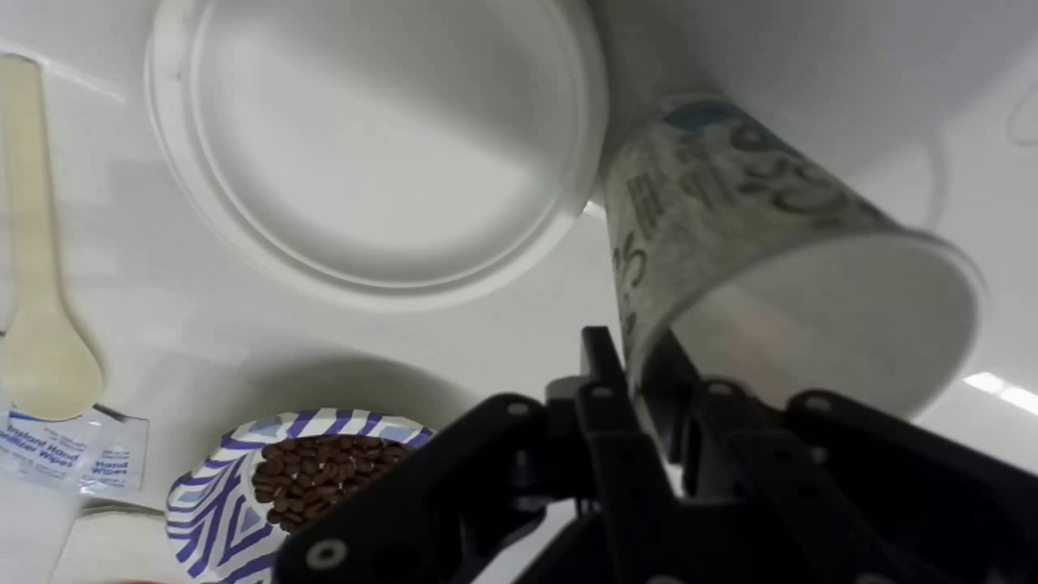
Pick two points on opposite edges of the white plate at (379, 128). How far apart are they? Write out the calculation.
True size ≈ 14.9 cm
Edges: (166, 154), (598, 154)
Apparent size = 598 − 166 = 432 px
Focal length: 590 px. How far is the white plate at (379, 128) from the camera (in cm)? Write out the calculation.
Depth = focal length × true size / apparent size = 590 × 14.9 / 432 = 20.3 cm
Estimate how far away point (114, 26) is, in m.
0.186
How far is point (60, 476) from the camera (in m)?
0.275
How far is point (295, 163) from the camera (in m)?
0.214
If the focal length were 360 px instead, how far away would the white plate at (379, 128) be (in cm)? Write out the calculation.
Depth = focal length × true size / apparent size = 360 × 14.9 / 432 = 12.4 cm
